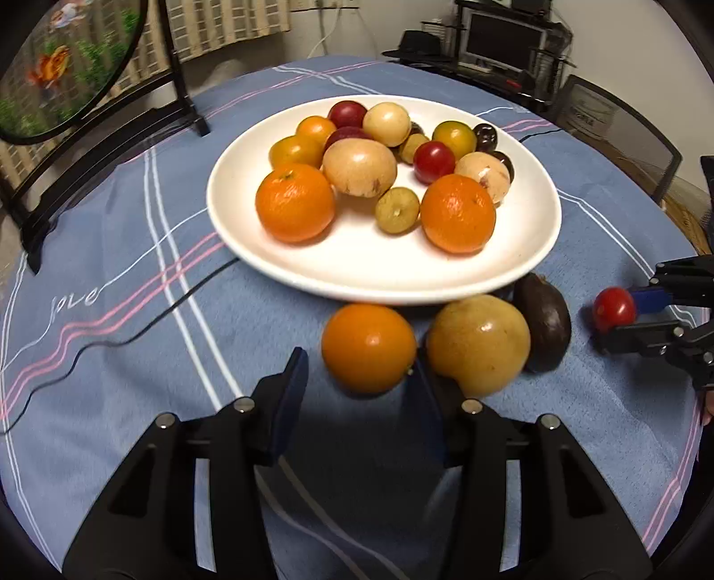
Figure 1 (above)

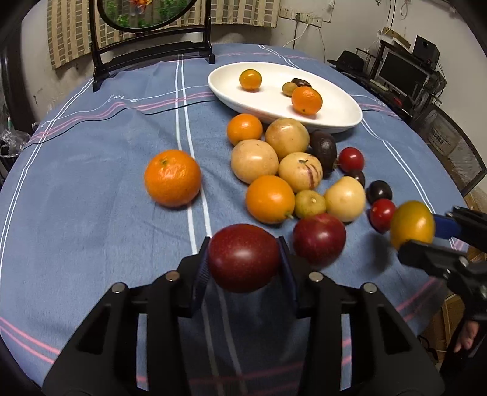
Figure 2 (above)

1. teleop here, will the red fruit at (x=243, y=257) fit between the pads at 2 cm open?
No.
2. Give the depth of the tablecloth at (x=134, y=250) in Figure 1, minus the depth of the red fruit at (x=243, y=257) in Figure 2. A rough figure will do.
8 cm.
